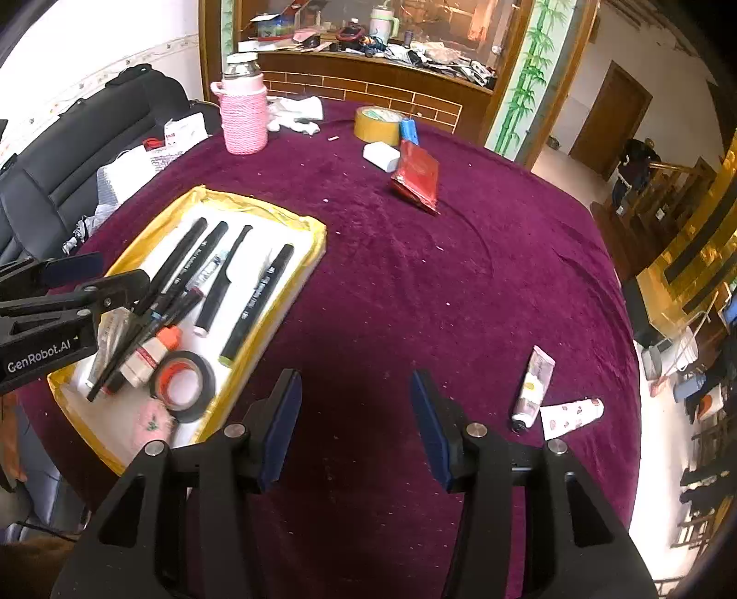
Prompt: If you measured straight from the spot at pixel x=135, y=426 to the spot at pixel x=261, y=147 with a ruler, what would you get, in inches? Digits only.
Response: 17.7

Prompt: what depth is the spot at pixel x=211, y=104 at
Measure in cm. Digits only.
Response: 100.6

